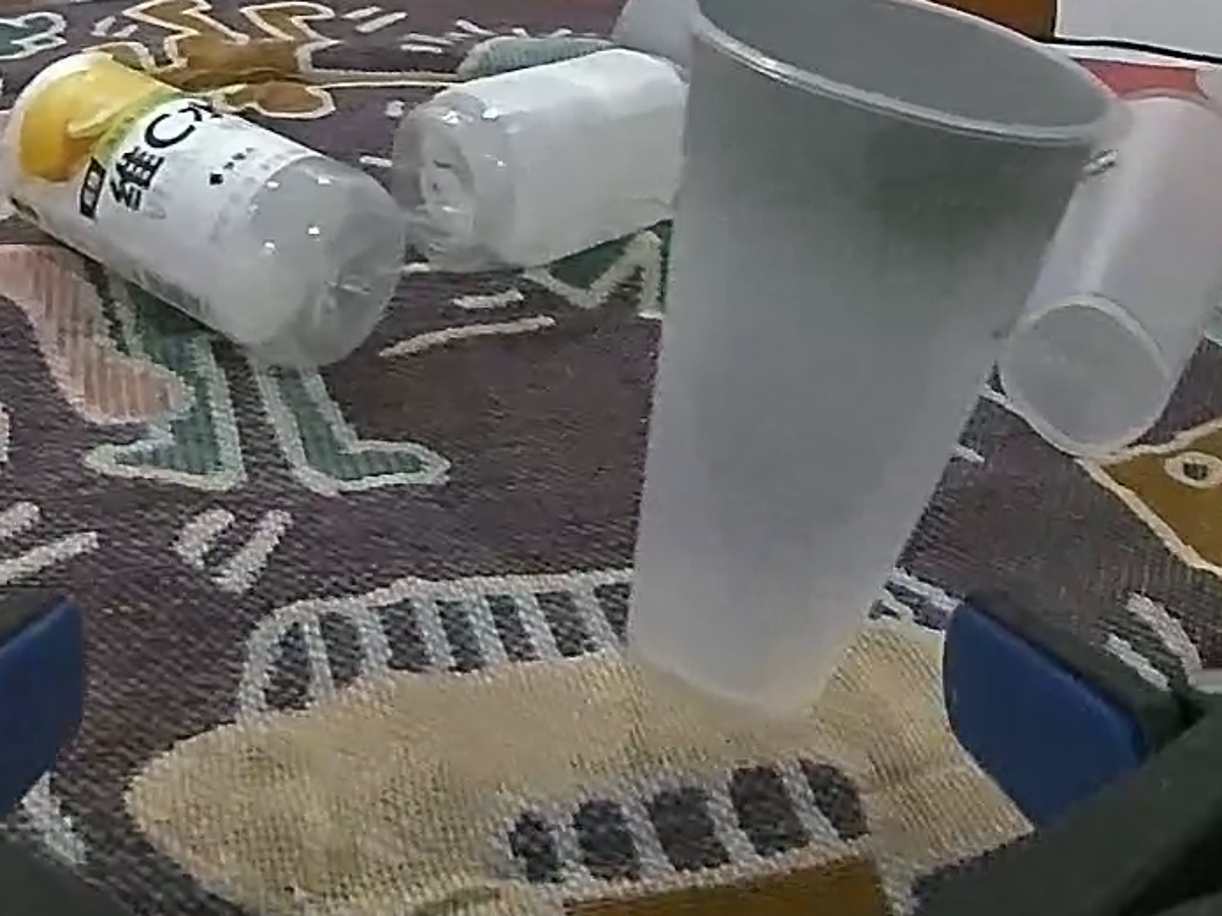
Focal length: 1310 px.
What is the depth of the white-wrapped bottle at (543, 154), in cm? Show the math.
Real size ≈ 6.6 cm
Opposite edges: (524, 69), (567, 259)
Size in the image = √((567 − 524)² + (259 − 69)²) = 195 px
Distance = focal length × real size / size in the image = 1310 × 6.6 / 195 = 44.3 cm
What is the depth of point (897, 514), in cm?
25.5
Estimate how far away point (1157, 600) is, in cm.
31.9
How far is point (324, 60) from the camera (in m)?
0.598
